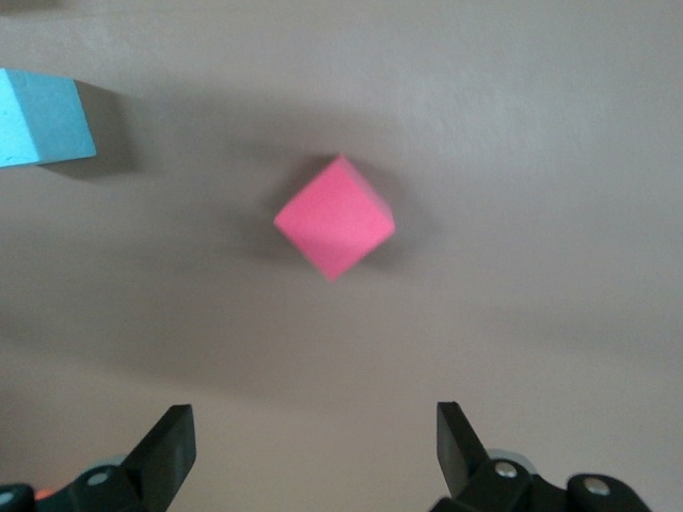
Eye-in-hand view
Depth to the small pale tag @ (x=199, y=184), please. I can't answer that: there isn't a small pale tag in the photo.
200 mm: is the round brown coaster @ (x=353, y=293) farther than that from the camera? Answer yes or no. I can't tell, because I don't see any round brown coaster.
